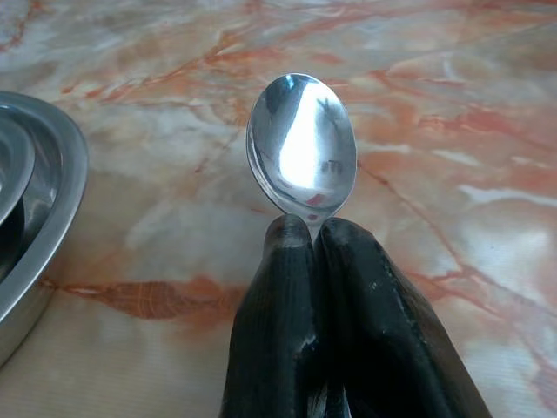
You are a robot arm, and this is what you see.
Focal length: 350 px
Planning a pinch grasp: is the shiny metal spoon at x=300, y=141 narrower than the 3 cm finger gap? No.
